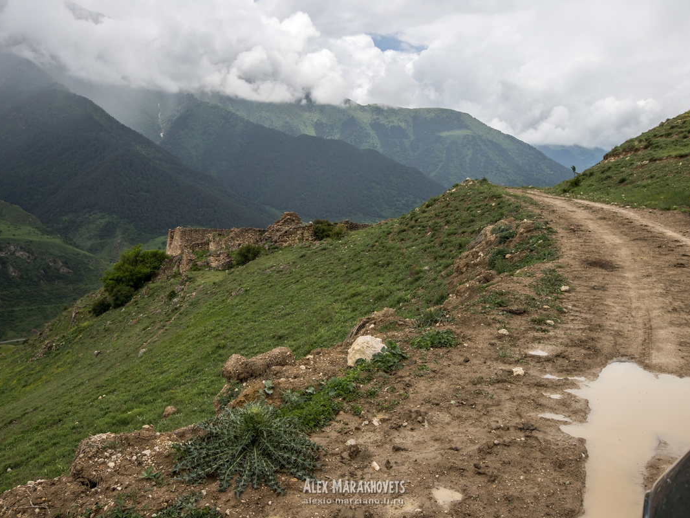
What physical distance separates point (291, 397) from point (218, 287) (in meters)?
20.6

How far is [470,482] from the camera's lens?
3.58m

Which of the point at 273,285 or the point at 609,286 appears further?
the point at 273,285

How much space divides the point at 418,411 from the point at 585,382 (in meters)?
2.47

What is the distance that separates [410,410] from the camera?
4.95 m

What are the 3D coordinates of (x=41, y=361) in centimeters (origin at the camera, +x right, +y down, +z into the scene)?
(-2165, 732, 2595)

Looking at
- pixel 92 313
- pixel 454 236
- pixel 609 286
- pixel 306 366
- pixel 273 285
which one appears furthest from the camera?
pixel 92 313

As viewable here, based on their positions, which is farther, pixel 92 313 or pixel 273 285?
pixel 92 313

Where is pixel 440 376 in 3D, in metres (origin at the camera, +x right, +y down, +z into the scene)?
(1.53, 1.87, 5.67)

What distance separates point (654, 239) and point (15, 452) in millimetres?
21813

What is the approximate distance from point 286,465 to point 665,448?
157 inches

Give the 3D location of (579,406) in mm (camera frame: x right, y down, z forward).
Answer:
(3029, 1912, 4557)

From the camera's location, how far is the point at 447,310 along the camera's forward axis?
8542 mm

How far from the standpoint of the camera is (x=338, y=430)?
15.5 ft

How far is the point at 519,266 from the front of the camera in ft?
33.2

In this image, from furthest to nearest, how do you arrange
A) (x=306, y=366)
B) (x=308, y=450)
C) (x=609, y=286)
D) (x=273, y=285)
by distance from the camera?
(x=273, y=285) > (x=609, y=286) > (x=306, y=366) > (x=308, y=450)

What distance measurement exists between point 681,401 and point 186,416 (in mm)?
10363

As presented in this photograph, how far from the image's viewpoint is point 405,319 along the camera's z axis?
8.35m

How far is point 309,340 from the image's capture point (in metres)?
12.2

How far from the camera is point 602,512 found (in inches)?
120

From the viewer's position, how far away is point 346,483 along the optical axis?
3.76 meters

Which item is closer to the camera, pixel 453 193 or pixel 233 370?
pixel 233 370

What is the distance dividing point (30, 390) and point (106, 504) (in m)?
24.4
